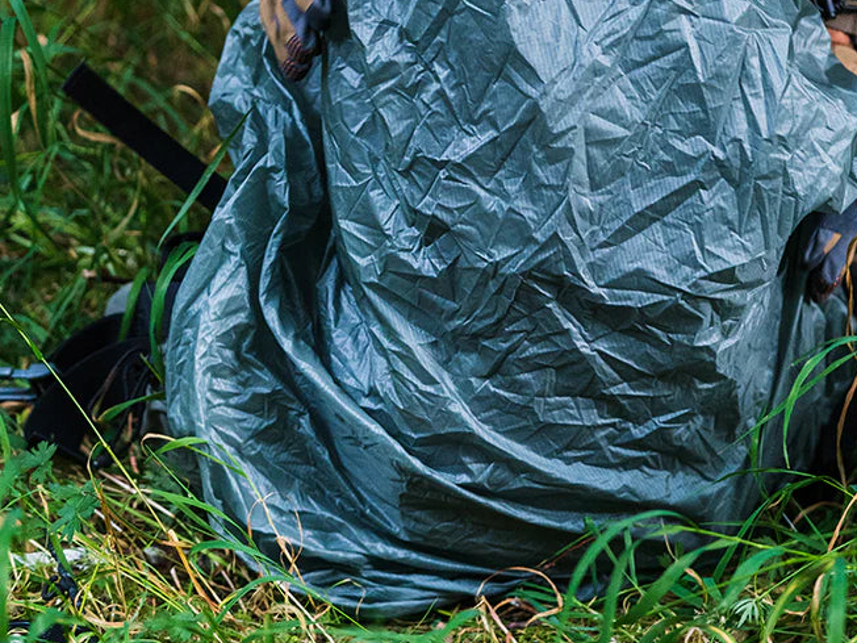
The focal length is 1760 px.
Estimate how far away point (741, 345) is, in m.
1.30
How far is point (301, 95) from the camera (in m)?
1.40
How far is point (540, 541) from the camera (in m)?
1.34
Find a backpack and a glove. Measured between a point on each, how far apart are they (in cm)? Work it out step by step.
Backpack: at (527, 197), depth: about 123.9 cm
Glove: at (845, 221), depth: about 136.9 cm
Offset across the image: about 24.8 cm
Depth offset = 136.9 - 123.9 = 13.0 cm
Total distance = sqrt(offset across the image^2 + depth offset^2) = sqrt(24.8^2 + 13.0^2) = 28.0 cm
